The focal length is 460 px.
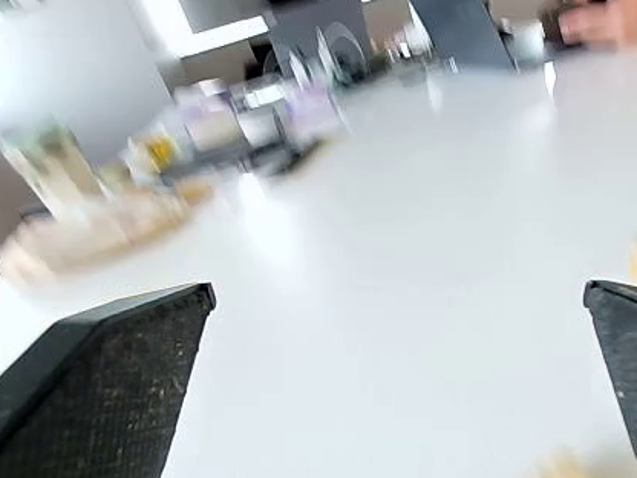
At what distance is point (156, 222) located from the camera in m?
0.560

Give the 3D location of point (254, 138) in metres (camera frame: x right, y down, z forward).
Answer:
(-0.113, -0.183, 0.890)

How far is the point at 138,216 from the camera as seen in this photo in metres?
0.566

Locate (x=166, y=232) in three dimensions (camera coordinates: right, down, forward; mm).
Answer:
(-173, -7, 569)

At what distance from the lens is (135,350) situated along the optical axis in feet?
0.249

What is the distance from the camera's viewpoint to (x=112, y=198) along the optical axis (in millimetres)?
597

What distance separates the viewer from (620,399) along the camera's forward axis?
77mm

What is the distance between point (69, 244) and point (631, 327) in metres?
0.565

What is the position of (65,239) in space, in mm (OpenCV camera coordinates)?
(-270, 2, 547)

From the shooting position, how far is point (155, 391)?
0.080 m

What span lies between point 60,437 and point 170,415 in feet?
0.083

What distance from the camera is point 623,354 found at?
75 mm

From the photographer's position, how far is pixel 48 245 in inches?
21.34

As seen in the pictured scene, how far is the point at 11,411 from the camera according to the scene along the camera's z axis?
5.7cm
